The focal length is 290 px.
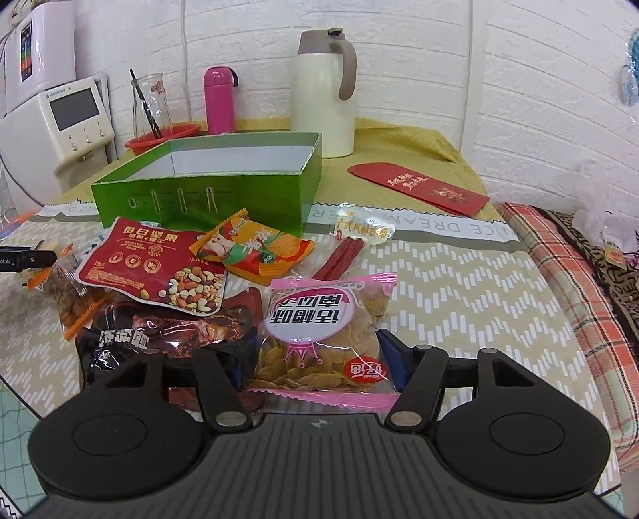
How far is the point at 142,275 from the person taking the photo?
21.1cm

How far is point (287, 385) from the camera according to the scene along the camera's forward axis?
0.114 m

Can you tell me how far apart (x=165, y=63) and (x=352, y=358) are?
823 millimetres

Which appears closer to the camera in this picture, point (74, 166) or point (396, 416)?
point (396, 416)

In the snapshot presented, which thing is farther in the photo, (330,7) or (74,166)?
(74,166)

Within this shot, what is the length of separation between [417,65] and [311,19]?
0.253 meters

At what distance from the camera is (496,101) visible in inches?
20.69

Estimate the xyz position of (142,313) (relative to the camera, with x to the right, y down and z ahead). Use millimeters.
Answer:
(-138, 42, 198)

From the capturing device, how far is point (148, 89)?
49.4 cm

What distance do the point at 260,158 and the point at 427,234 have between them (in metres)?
0.299

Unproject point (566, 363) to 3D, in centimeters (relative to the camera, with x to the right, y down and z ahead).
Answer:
(19.2, 8.1, 16.3)

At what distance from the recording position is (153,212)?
303mm

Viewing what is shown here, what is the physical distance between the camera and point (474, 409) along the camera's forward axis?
5.5 cm

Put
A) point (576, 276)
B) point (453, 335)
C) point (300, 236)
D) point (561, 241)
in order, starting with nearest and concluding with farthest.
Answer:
point (453, 335)
point (300, 236)
point (576, 276)
point (561, 241)

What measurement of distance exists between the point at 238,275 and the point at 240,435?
0.215m

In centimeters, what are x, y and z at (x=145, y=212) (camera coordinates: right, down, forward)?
(-20.6, -5.6, 30.4)

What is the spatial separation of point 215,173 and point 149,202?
209 millimetres

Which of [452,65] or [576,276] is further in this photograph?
[452,65]

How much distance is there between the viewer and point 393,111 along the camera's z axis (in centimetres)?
59.4

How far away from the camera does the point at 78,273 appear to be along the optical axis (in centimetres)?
18.4

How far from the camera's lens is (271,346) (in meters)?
0.119

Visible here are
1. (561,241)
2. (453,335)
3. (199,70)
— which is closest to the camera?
(453,335)

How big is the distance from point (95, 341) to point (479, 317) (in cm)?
28.8
